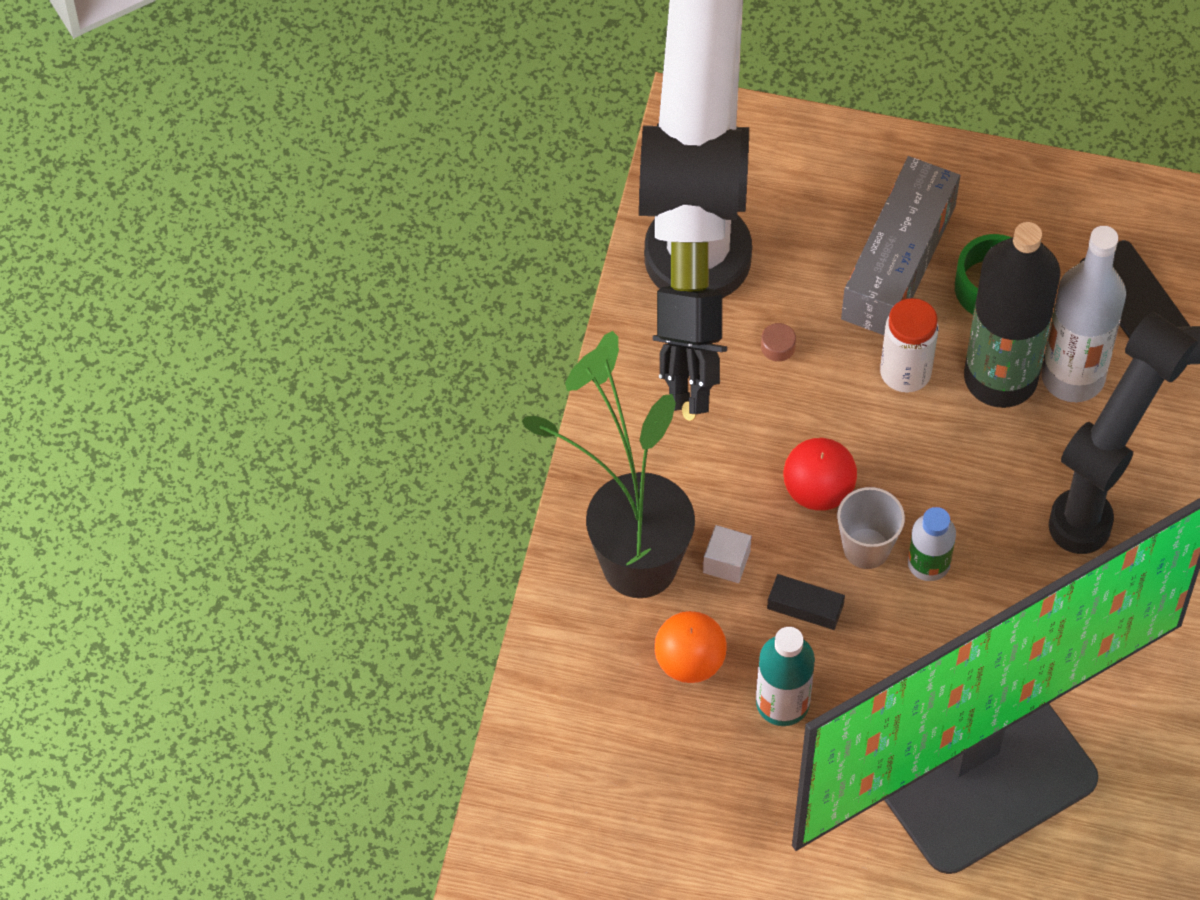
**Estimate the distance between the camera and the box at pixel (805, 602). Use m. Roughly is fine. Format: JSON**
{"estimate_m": 4.0}

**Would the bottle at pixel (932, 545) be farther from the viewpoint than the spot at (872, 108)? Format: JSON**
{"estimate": false}

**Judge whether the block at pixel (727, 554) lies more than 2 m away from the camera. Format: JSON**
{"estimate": true}

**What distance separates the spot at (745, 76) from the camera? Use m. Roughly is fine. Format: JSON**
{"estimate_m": 5.2}

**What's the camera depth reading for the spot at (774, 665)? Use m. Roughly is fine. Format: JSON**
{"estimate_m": 3.9}

